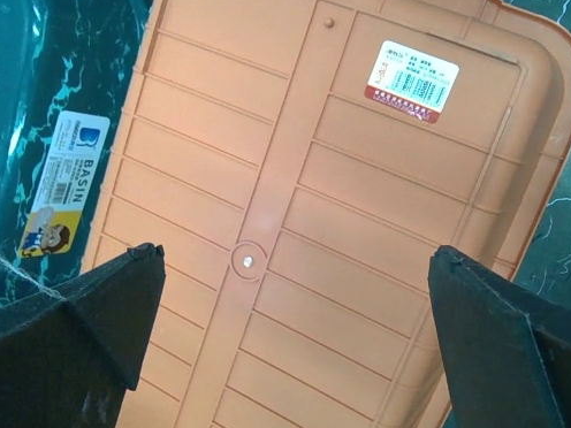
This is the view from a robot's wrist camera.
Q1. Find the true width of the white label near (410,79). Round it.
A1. 4 cm

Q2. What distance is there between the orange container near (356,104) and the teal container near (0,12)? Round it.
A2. 39 cm

